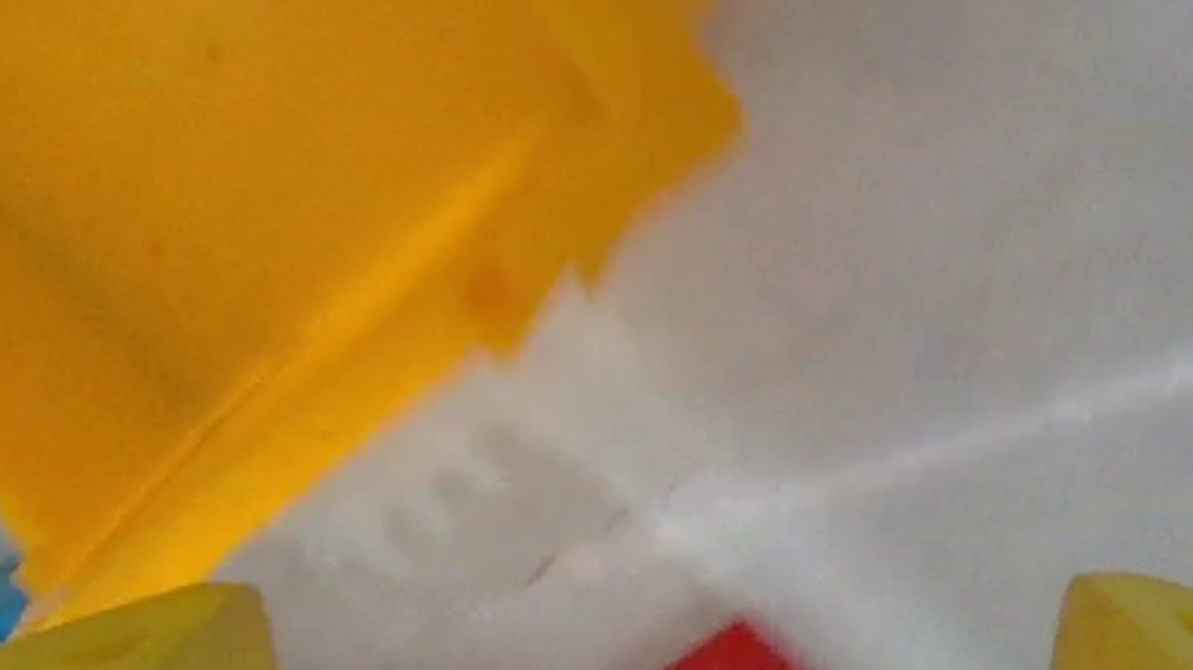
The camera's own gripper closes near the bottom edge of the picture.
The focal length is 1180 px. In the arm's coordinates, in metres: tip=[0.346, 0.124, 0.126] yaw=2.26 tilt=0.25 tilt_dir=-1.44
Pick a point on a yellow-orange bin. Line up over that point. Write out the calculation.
Yellow-orange bin: at (192, 10)
Spot straight below the gripper: (798, 187)
Error right in the image ~ -0.107 m
Error up in the image ~ 0.029 m
Image right, in the arm's axes = (cos(yaw), sin(yaw)) = (cos(2.26), sin(2.26)) = (-0.636, 0.772)
Image up, in the arm's axes = (-sin(yaw), cos(yaw)) = (-0.772, -0.636)
Move = error right * image right + error up * image up = -0.107 * (-0.636, 0.772) + 0.029 * (-0.772, -0.636) = (0.046, -0.101) m
Goal = tip + move = (0.346, 0.124) + (0.046, -0.101) = (0.392, 0.023) m
Distance to move = sqrt(0.046**2 + (-0.101)**2) = 0.111 m
Lined up before moving (within 0.02 m)? 0.111 >= 0.02, so no
